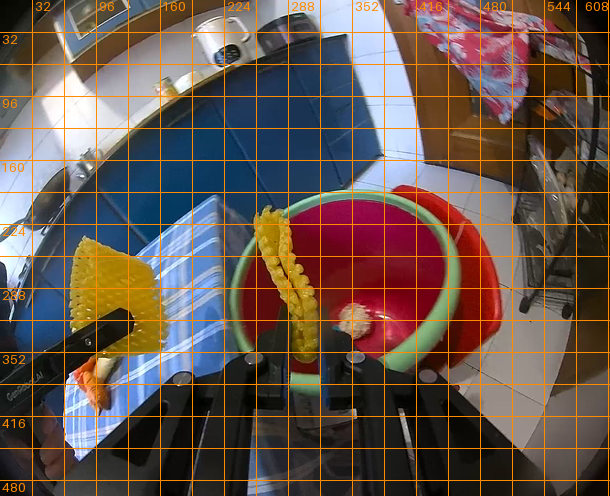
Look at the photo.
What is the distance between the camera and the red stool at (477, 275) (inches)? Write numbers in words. eight inches
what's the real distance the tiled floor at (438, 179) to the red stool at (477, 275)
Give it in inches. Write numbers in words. thirty-nine inches
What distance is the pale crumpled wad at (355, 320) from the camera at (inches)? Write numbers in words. fifteen inches
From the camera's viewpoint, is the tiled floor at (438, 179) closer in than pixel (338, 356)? no
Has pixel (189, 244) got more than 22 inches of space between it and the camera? no
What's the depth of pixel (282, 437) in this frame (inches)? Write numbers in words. six inches
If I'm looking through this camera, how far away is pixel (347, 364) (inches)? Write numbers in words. three inches
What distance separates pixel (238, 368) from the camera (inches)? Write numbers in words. three inches
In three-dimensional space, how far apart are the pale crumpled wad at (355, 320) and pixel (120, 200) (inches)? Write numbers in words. twenty-nine inches
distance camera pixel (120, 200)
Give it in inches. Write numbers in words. twenty-two inches
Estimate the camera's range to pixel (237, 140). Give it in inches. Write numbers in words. twenty-nine inches
